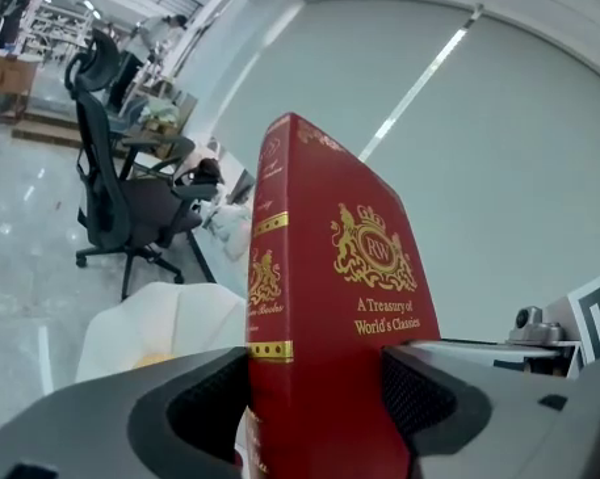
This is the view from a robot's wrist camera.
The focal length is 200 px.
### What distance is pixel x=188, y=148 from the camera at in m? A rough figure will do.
Approximately 1.51 m.

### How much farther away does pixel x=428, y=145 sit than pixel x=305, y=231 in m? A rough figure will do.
Approximately 0.67 m.

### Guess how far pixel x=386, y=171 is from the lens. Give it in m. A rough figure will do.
Approximately 0.87 m.

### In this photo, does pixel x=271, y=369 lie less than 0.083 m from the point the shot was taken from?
Yes.

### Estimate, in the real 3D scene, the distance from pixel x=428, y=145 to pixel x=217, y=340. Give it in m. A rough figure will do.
Approximately 1.26 m.

